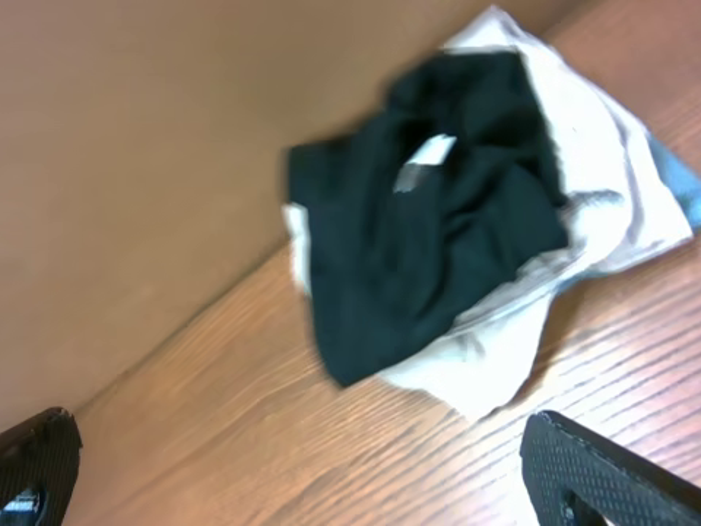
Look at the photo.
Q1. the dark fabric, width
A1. I'd put it at 0.203 m.

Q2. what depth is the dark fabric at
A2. Its depth is about 0.297 m.

